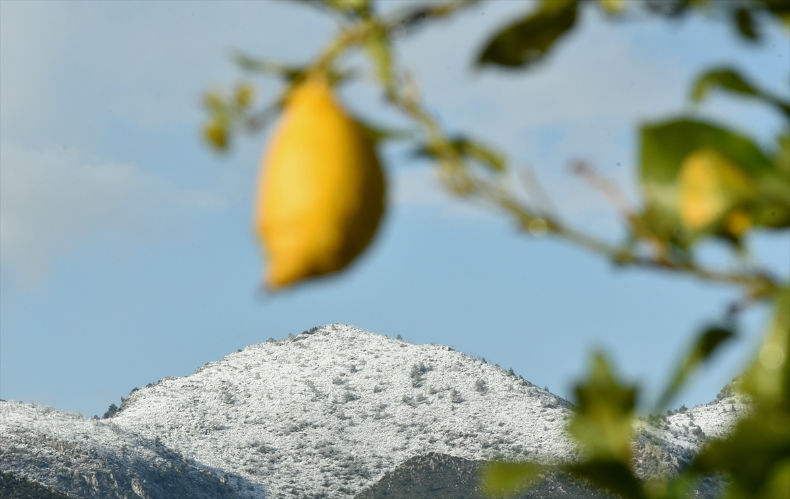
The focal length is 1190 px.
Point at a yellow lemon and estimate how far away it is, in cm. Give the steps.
Position in the image: (316, 189)
Endpoints: (308, 277), (325, 81)
Span in pixels = sqrt((325 - 308)**2 + (277 - 81)**2) = 197 px
Physical span ~ 9.2 cm
Depth = focal length * physical span / span in pixels = 1190 * 9.2 / 197 = 55.6 cm
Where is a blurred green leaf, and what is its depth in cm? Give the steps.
Position in the image: (702, 179)
Endpoints: (640, 160), (779, 201)
Span in pixels = sqrt((779 - 640)**2 + (201 - 160)**2) = 145 px
Physical span ~ 6.8 cm
Depth = focal length * physical span / span in pixels = 1190 * 6.8 / 145 = 55.8 cm
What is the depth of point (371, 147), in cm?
56.6
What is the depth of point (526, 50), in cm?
57.8
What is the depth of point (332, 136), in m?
0.56
